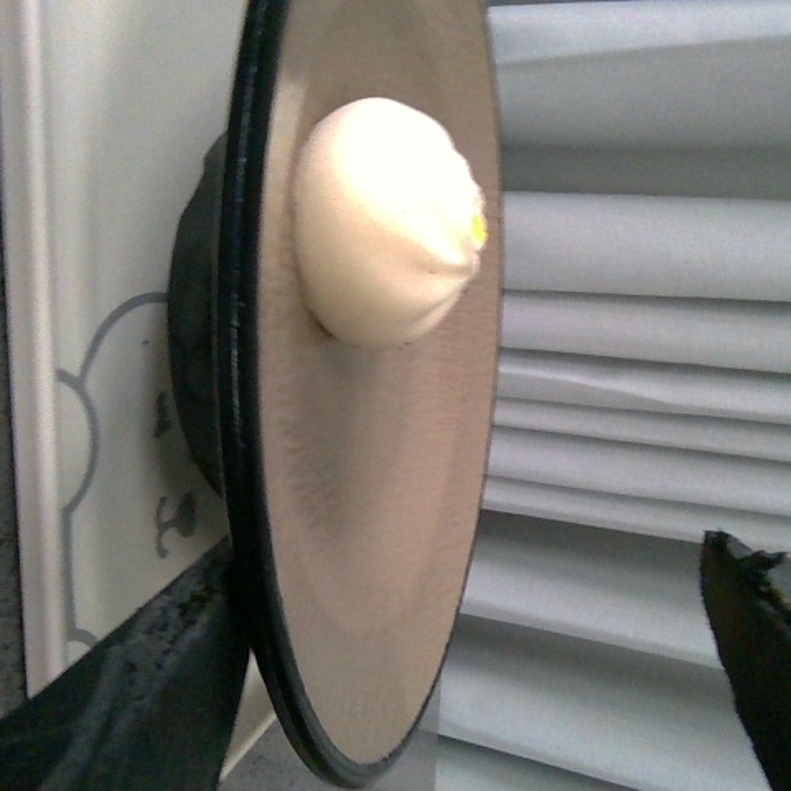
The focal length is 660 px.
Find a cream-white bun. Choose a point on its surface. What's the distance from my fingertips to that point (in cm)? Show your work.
Where the fingertips would meet: at (467, 551), depth ≈ 10.0 cm
Cream-white bun: at (391, 231), depth ≈ 13.6 cm
Forward = object depth − fingertip depth = 13.6 − 10.0 = 3.6 cm
Right of the fingertips ≈ -1.3 cm
Down from the fingertips ≈ -5.8 cm
Total distance = √(forward² + right² + down²) = √(3.6² + (-1.3)² + (-5.8)²) = 6.9 cm
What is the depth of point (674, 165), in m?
0.405
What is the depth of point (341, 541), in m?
0.184
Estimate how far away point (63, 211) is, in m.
0.111
